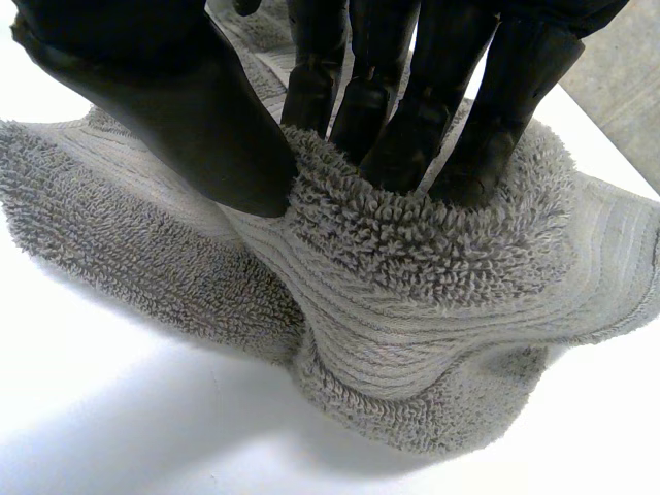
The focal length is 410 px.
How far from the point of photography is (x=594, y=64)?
0.653 metres

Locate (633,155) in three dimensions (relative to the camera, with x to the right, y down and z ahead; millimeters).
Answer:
(477, -138, 624)

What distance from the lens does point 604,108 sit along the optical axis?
0.648 metres

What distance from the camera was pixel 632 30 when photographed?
0.609 m

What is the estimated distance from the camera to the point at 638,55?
606 mm

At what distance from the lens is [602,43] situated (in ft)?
2.102

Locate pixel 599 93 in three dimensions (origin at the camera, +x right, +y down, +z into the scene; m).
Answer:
(0.444, -0.245, 0.653)

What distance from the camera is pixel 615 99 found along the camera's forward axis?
2.089ft

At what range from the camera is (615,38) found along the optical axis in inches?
24.70

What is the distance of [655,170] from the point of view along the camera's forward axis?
1.986 feet

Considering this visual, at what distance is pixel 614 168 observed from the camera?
1.951 ft
